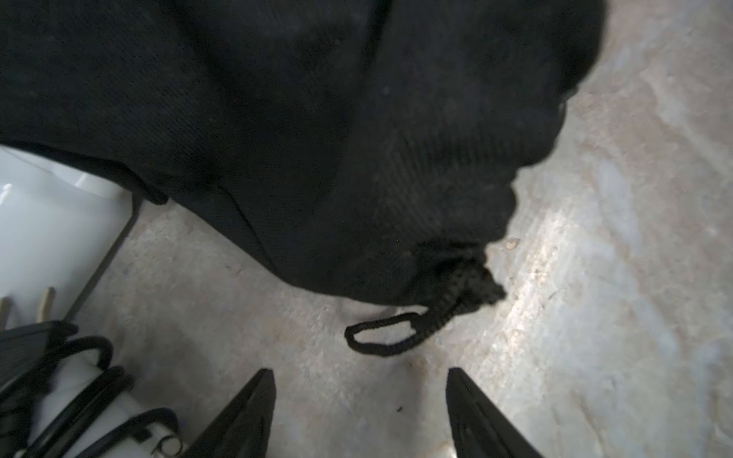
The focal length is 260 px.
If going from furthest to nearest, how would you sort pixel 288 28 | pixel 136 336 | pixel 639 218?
pixel 136 336
pixel 639 218
pixel 288 28

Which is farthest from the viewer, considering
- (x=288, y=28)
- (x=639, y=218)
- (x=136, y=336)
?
(x=136, y=336)

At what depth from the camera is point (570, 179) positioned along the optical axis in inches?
4.66

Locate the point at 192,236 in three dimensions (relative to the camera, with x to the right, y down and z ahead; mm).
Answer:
(-92, 1, 140)

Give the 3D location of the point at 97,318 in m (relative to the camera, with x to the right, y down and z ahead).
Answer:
(-0.146, 0.044, 0.141)

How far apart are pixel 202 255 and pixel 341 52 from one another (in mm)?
122

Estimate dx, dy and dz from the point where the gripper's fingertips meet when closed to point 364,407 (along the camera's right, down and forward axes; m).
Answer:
(0.001, 0.024, 0.022)

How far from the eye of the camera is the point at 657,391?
10.4 cm

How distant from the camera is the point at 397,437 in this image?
11.3 centimetres

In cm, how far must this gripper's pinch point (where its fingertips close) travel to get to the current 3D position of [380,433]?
3.9

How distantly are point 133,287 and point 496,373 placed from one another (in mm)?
188

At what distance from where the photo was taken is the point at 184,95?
7.9cm

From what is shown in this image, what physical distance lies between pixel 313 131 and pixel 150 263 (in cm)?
13.0

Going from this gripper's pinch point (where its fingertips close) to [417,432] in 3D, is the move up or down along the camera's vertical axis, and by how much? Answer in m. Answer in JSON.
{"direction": "down", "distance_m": 0.031}

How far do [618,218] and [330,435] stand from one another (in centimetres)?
15.8

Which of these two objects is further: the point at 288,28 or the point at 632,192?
the point at 632,192

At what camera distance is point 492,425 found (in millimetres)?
66

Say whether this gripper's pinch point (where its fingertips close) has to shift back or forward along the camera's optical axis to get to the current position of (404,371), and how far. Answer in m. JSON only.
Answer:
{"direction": "forward", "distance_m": 0.021}

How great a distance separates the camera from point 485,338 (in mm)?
114

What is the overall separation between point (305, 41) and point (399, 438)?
141 mm

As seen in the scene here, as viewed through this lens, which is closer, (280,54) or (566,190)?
(280,54)

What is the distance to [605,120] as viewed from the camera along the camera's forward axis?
0.120 m

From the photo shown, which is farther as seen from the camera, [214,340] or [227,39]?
[214,340]

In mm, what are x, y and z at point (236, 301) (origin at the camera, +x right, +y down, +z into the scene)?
(-64, 33, 132)

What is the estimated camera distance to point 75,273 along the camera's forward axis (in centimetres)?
11.9

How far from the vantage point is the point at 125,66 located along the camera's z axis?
0.072 meters

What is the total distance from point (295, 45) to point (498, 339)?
126 mm
